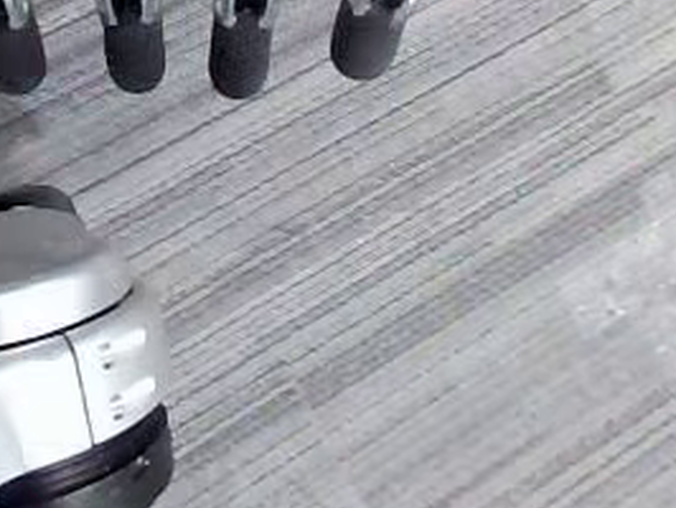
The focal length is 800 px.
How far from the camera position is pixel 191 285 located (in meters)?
0.574

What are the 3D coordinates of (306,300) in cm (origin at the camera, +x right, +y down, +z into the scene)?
(-2.4, 3.4, 60.4)

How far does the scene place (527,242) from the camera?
2.173ft

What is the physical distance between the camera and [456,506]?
2.145ft

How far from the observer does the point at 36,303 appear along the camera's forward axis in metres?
0.255

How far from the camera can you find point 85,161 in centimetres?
54.5

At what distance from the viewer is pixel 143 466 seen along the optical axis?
0.947 ft

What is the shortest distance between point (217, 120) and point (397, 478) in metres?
0.291

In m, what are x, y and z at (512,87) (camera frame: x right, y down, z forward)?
(0.130, -0.129, 0.654)

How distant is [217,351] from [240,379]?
26 millimetres

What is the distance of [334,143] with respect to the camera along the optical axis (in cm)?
60.6

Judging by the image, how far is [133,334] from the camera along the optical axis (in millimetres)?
270

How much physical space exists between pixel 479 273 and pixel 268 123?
0.638ft

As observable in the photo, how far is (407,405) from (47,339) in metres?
0.414

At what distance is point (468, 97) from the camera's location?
642 mm

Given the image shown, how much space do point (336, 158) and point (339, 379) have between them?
0.528 ft

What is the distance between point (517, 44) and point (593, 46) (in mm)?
62

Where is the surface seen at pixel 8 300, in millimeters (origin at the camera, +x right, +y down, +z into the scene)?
(-107, 17, 252)
